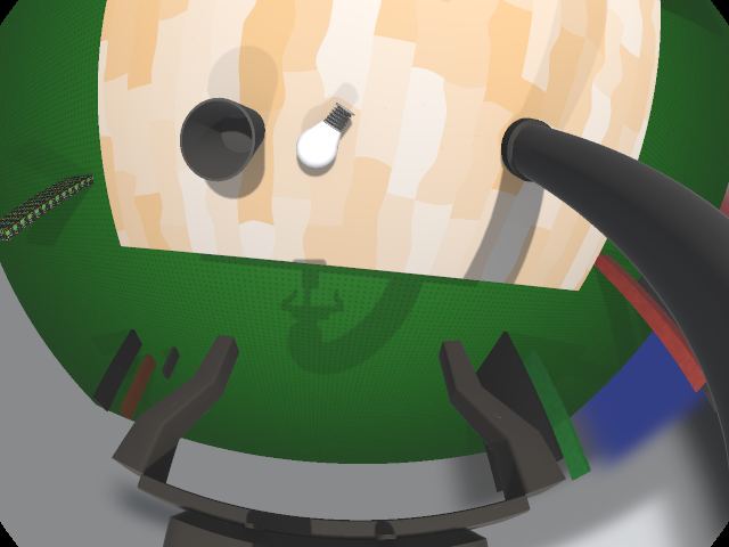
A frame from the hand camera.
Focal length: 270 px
closer to camera (the bulb at (322, 139) vs point (243, 307)):
the bulb at (322, 139)
line length the bulb at (322, 139) to the cup at (220, 138):
140 mm
viewer distance to the cup at (220, 138):
282 mm
point (590, 104) camera depth:
258 mm
sensor-to-point (391, 390) distance:
2250 mm
